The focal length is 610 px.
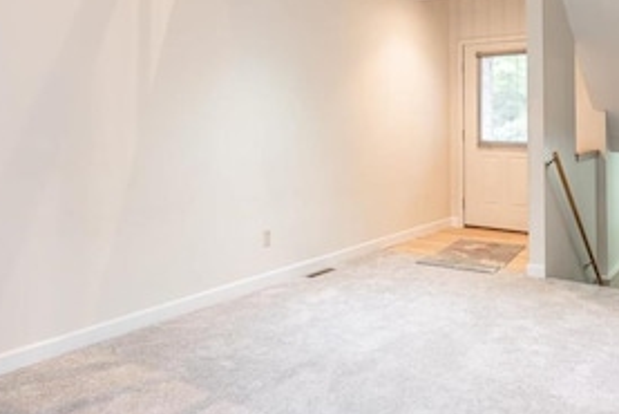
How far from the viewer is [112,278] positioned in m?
3.20

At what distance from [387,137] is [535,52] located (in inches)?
60.7

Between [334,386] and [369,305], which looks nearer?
[334,386]

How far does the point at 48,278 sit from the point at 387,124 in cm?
312

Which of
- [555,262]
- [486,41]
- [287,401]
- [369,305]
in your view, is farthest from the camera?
[486,41]

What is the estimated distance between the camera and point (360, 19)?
15.5ft

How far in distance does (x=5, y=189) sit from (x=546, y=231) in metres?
3.29

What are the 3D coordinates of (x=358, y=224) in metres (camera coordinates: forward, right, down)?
(4.95, 0.40, 0.11)

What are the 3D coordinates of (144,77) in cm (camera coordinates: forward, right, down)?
(319, -87, -70)

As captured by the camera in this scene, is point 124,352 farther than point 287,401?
Yes

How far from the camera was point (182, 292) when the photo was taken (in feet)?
11.7

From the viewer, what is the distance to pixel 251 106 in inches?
153

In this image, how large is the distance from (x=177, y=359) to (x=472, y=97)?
4.33 meters

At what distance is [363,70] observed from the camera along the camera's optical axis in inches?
190

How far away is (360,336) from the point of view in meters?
3.15

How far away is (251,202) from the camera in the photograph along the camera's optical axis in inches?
156

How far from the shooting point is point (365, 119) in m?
4.91

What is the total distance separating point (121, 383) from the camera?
2.67 meters

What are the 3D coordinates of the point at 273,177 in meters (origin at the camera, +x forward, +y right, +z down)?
(4.12, -0.23, -0.22)

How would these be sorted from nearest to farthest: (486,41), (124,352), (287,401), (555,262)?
(287,401) → (124,352) → (555,262) → (486,41)

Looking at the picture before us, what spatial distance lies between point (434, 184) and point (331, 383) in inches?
143

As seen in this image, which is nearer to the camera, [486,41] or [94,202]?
[94,202]

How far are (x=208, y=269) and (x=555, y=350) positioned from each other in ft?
6.28
